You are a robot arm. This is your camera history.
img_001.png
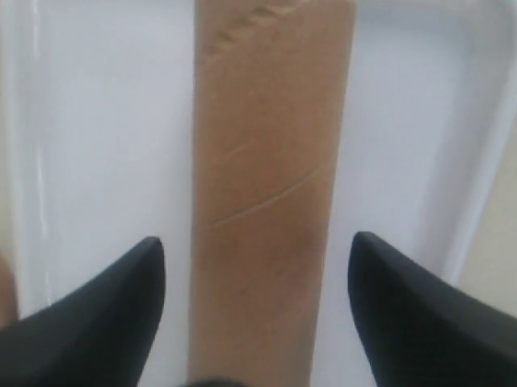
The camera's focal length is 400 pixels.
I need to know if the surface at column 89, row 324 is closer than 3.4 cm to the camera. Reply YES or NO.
NO
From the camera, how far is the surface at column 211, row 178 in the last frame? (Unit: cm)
11.3 cm
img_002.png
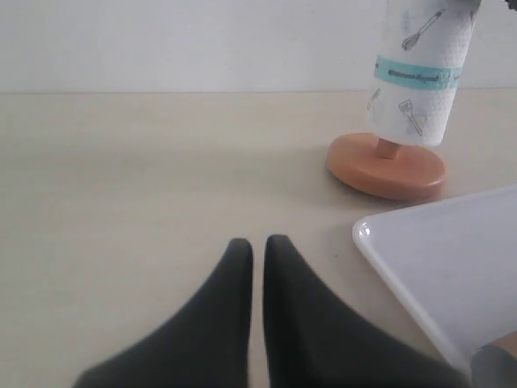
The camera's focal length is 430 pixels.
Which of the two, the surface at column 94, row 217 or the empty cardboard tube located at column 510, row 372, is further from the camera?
the surface at column 94, row 217
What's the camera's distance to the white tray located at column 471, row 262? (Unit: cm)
37.9 cm
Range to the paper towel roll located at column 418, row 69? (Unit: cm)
37.1 cm
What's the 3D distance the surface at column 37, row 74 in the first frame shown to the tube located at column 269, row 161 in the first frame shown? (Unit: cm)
11.8 cm
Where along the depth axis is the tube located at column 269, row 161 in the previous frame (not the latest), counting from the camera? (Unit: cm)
11.0 cm
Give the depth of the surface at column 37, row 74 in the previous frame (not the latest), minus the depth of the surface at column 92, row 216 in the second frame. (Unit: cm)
-24.5 cm
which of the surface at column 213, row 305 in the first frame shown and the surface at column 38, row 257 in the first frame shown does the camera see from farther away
the surface at column 38, row 257 in the first frame shown
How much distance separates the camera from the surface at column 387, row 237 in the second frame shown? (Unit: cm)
40.2 cm
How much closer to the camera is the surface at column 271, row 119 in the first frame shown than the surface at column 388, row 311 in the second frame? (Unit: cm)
22.9 cm
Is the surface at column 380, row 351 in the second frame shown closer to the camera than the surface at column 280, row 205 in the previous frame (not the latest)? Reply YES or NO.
YES
